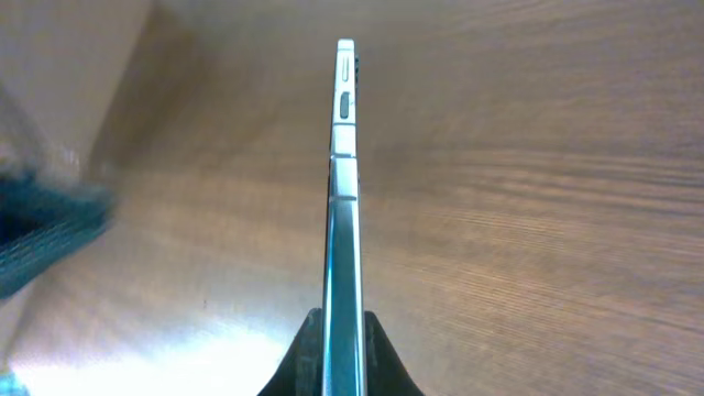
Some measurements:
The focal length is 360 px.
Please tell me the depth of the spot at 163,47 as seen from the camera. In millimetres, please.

726 millimetres

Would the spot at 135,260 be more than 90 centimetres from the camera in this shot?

No

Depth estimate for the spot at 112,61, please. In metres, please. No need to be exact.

0.76 metres

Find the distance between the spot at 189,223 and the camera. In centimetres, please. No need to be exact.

48 centimetres

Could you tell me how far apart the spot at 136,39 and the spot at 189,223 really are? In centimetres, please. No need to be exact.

56 centimetres

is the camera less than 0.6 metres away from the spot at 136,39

No

